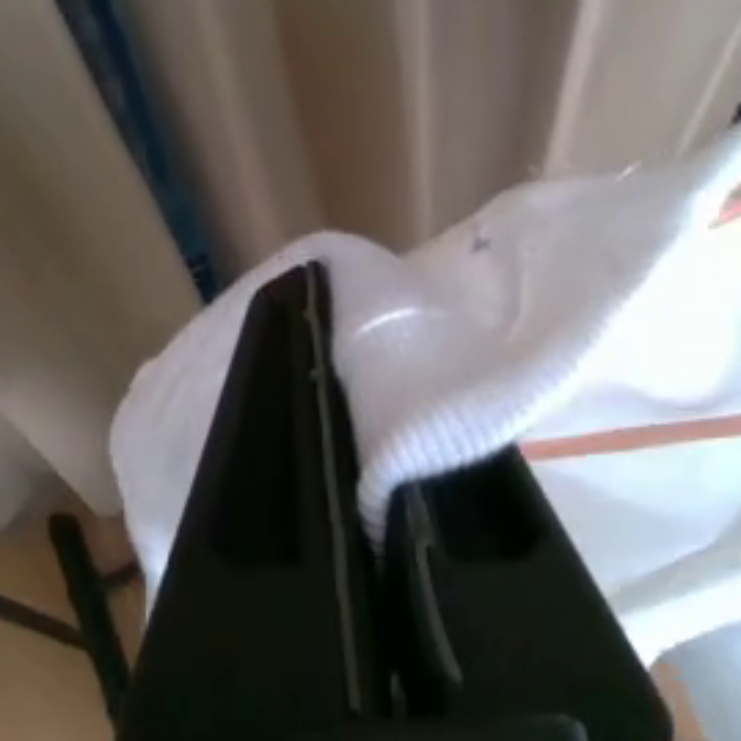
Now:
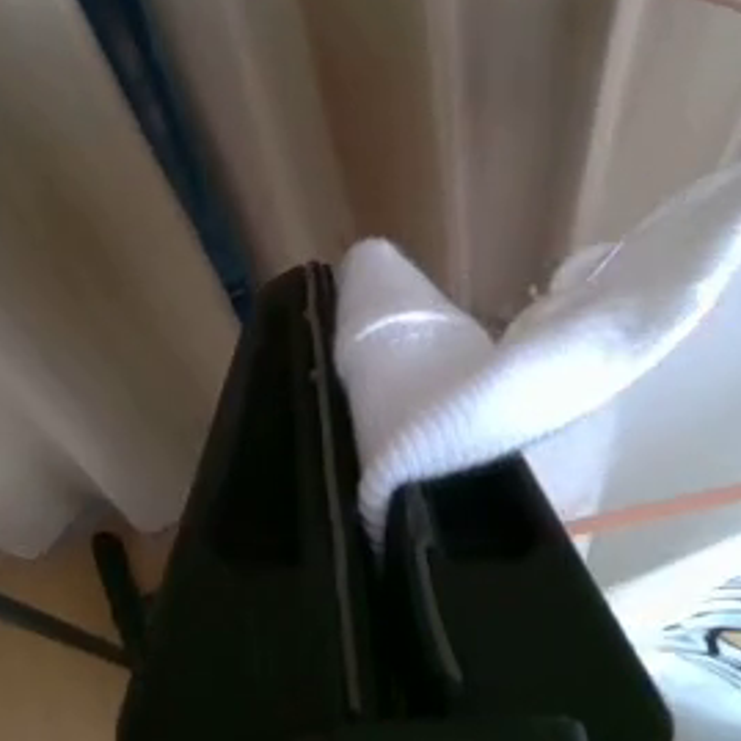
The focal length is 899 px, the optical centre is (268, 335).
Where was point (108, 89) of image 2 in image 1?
[67, 52]
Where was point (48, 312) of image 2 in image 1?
[3, 286]
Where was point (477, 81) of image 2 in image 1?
[443, 52]
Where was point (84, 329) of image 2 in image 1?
[40, 304]
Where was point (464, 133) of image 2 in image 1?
[428, 106]
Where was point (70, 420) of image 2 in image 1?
[26, 397]
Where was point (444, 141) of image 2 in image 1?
[409, 114]
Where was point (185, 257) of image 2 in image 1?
[146, 230]
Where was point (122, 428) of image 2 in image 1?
[79, 406]
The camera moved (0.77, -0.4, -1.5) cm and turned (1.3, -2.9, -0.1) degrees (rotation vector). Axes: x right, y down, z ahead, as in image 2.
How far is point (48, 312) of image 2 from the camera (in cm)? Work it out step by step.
In image 1: (3, 286)
Lens distortion: small
Corrected for the turn = (3, 286) rotated by (-1.3, 2.9, 0.1) degrees = (52, 307)
Parallax in y = 307 - 312 = -5 px, too small to triangulate
Estimated depth ≈ 83.3 cm
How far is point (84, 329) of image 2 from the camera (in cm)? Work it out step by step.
In image 1: (40, 304)
Lens distortion: small
Corrected for the turn = (40, 304) rotated by (-1.3, 2.9, 0.1) degrees = (88, 324)
Parallax in y = 324 - 329 = -5 px, too small to triangulate
Estimated depth ≈ 89.0 cm
